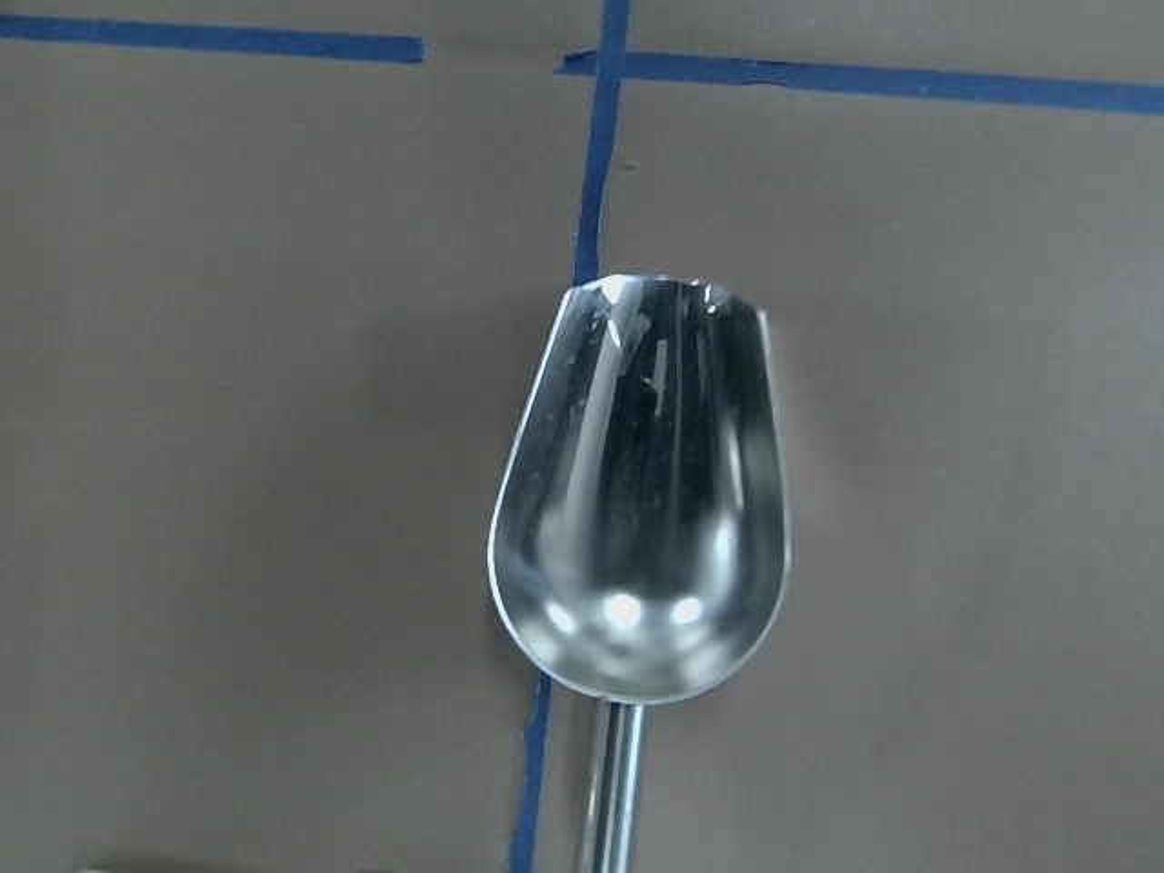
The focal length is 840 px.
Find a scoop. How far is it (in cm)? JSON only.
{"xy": [641, 528], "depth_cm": 29.1}
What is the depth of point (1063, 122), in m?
0.30
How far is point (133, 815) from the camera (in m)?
0.34
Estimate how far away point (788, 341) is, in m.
0.31
